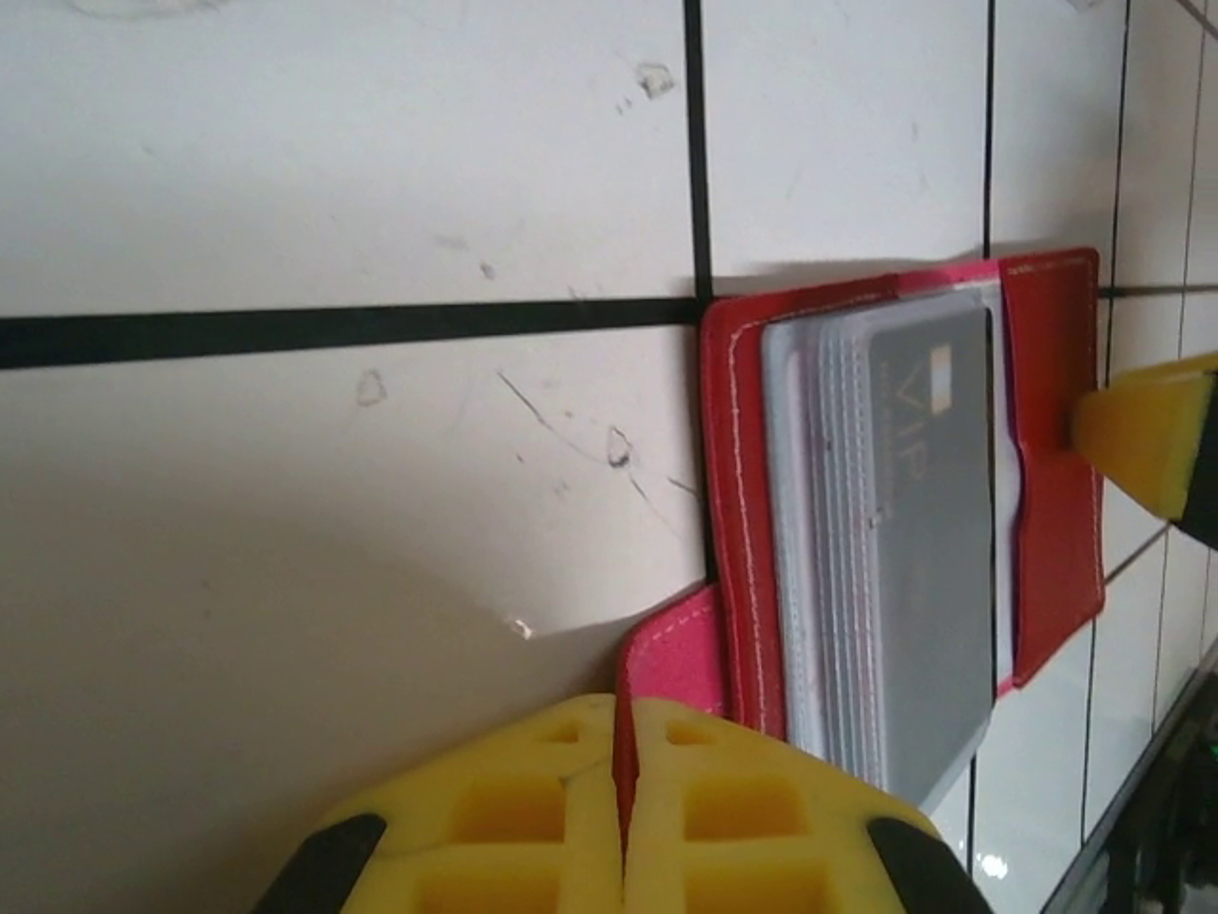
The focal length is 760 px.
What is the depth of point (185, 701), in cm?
6.7
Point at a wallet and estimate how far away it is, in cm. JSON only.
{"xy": [708, 652], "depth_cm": 11.2}
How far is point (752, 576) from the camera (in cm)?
11.2
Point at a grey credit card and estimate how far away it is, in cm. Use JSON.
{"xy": [927, 370], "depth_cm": 12.7}
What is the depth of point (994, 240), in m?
0.174
